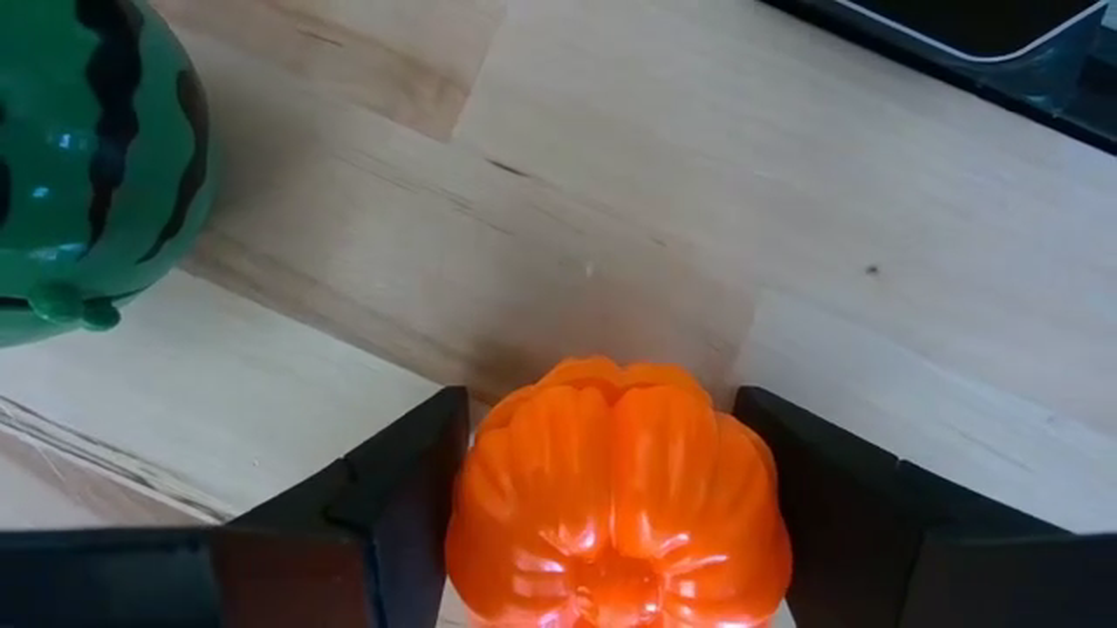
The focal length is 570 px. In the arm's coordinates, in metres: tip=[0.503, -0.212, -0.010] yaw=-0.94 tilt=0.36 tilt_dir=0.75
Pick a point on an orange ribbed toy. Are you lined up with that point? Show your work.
Orange ribbed toy: at (618, 532)
Going straight down, the gripper lands at: (615, 418)
Offset right in the image ≈ -0.001 m
Offset up in the image ≈ -0.009 m
Image right, in the arm's axes = (cos(yaw), sin(yaw)) = (cos(-0.94), sin(-0.94)) = (0.590, -0.808)
Image up, in the arm's axes = (-sin(yaw), cos(yaw)) = (0.808, 0.590)
Move = offset right * image right + offset up * image up = -0.001 * (0.590, -0.808) + (-0.009) * (0.808, 0.590) = (-0.008, -0.005) m
Target = tip + move = (0.503, -0.212) + (-0.008, -0.005) = (0.495, -0.217) m
Length of the move = sqrt((-0.008)^2 + (-0.005)^2) = 0.009 m
Lined up (within 0.02 m)? 0.009 < 0.02, so yes
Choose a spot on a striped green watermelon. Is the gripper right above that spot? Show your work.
Striped green watermelon: at (107, 142)
Going straight down, the gripper lands at: (615, 418)
Offset right in the image ≈ -0.065 m
Offset up in the image ≈ 0.041 m
Image right, in the arm's axes = (cos(yaw), sin(yaw)) = (cos(-0.94), sin(-0.94)) = (0.590, -0.808)
Image up, in the arm's axes = (-sin(yaw), cos(yaw)) = (0.808, 0.590)
Move = offset right * image right + offset up * image up = -0.065 * (0.590, -0.808) + 0.041 * (0.808, 0.590) = (-0.005, 0.077) m
Target = tip + move = (0.503, -0.212) + (-0.005, 0.077) = (0.498, -0.135) m
Length of the move = sqrt((-0.005)^2 + 0.077^2) = 0.077 m
Lined up (within 0.02 m)? 0.077 >= 0.02, so no
